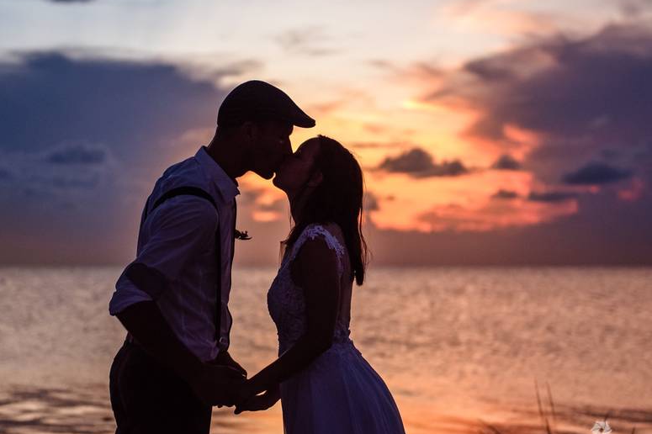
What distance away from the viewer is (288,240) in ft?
16.9

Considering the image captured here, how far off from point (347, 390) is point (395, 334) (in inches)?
1797

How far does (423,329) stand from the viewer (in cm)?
5491

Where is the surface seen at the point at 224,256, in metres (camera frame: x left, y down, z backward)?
(0.45, 0.17, -4.43)

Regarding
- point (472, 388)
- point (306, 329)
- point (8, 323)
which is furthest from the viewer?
point (8, 323)

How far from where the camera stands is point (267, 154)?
15.2ft

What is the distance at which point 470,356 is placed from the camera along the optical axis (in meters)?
38.9

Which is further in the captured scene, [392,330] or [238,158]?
[392,330]

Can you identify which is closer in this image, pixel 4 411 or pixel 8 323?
pixel 4 411

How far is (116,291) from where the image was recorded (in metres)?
4.32

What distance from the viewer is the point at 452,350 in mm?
41310

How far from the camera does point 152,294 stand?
13.7 feet

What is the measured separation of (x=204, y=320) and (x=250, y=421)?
13888 mm

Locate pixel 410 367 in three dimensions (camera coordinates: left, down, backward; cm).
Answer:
(-282, 504, -3348)

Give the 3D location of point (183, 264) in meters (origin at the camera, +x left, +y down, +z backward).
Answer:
(0.61, 0.20, -4.22)

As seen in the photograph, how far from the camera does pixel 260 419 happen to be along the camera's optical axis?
18.0 metres

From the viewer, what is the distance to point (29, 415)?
19.6m

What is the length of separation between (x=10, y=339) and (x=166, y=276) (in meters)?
43.7

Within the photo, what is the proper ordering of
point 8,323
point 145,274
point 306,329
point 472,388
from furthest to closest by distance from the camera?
point 8,323, point 472,388, point 306,329, point 145,274

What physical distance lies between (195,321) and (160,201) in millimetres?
553

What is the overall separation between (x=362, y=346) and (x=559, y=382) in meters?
12.8

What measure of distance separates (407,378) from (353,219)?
988 inches

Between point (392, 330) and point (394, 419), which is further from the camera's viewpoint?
point (392, 330)
